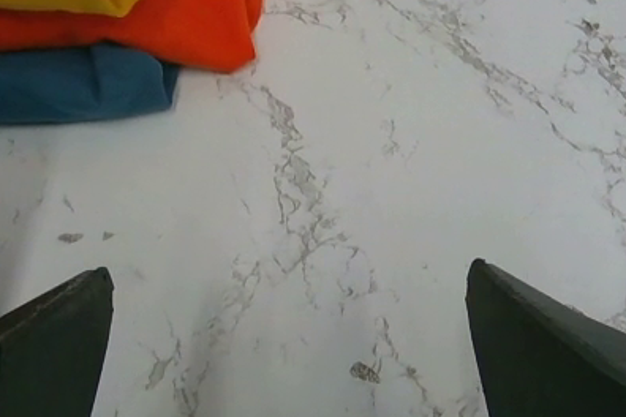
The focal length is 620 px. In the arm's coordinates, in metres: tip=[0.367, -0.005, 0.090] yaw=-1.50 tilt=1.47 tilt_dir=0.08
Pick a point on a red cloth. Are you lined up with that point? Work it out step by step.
Red cloth: pixel (196, 15)
Spot straight below the gripper: (299, 384)
Error right in the picture ≈ -0.044 m
Error up in the picture ≈ 0.155 m
Picture right, in the arm's axes = (cos(yaw), sin(yaw)) = (cos(-1.50), sin(-1.50)) = (0.071, -0.997)
Picture up, in the arm's axes = (-sin(yaw), cos(yaw)) = (0.997, 0.071)
Move = error right * picture right + error up * picture up = -0.044 * (0.071, -0.997) + 0.155 * (0.997, 0.071) = (0.151, 0.055) m
Goal = tip + move = (0.367, -0.005) + (0.151, 0.055) = (0.518, 0.050) m
Distance to move = sqrt(0.151^2 + 0.055^2) = 0.161 m
Lined up (within 0.02 m)? 0.161 >= 0.02, so no
